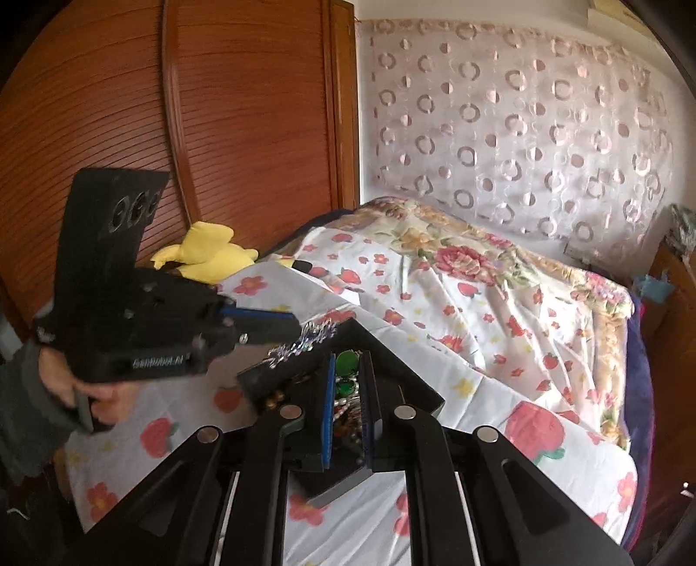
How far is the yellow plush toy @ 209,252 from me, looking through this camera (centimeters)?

63.1 cm

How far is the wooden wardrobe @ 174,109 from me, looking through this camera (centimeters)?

51.6 cm

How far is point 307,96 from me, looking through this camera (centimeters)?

87.4 cm

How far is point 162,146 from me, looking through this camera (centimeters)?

57.8 cm

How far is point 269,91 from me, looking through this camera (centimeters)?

74.3 cm

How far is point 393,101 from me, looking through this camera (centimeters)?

161.3 cm

